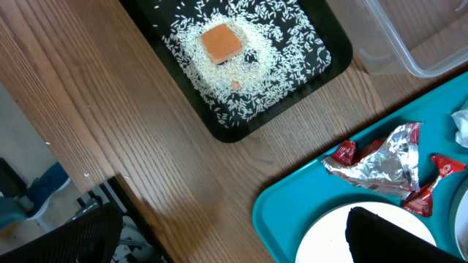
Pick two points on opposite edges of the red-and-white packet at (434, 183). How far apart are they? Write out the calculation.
Real size ≈ 8.2 cm
Opposite edges: (415, 213), (451, 158)
Size in the image = √((451 - 415)² + (213 - 158)²) = 66 px
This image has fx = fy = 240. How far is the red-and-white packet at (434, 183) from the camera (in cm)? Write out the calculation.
Distance from the camera = focal length · real size / size in the image = 240 · 8.2 / 66 = 29.8 cm
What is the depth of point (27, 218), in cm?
122.3
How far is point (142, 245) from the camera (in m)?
0.32
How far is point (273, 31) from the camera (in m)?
0.30
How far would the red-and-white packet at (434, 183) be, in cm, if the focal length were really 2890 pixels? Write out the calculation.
Distance from the camera = focal length · real size / size in the image = 2890 · 8.2 / 66 = 359.1 cm
